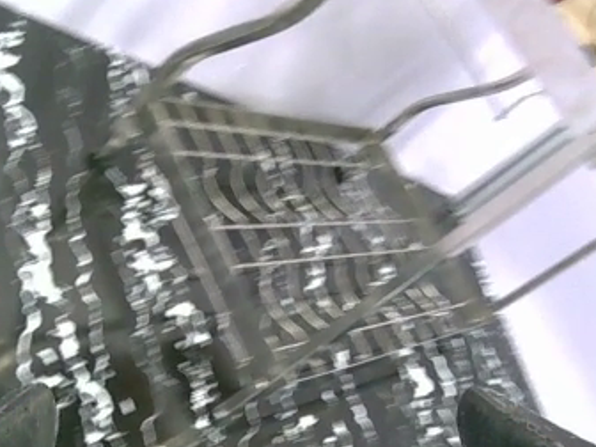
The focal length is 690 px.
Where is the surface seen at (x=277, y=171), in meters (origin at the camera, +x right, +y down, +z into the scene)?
(-0.025, -0.060, 0.835)

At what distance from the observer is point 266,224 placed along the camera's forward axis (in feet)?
2.482

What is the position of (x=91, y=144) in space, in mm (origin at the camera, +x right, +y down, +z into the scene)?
(-192, -72, 646)

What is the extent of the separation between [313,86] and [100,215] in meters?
0.371

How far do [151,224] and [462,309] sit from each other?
1.287 ft

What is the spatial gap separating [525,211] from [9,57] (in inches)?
29.70

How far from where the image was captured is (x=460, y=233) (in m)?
0.412

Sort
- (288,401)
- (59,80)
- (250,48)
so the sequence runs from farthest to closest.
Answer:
(250,48) → (59,80) → (288,401)

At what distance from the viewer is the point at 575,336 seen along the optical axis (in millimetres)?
957

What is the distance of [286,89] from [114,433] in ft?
1.676

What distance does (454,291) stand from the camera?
83.0cm

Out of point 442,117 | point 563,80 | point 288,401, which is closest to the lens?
point 563,80

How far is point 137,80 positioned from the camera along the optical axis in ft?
2.474

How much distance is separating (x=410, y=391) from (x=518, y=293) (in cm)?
17.2

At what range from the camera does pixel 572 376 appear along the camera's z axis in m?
0.943

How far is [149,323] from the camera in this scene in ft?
1.855

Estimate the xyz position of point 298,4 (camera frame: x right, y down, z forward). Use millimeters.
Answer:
(0, -145, 483)

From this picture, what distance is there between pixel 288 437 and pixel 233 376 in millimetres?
73

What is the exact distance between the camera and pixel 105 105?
69.3cm

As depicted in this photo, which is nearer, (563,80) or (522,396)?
(563,80)

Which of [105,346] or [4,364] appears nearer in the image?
[4,364]

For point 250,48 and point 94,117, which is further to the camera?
point 250,48

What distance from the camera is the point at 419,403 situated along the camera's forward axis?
0.755 meters
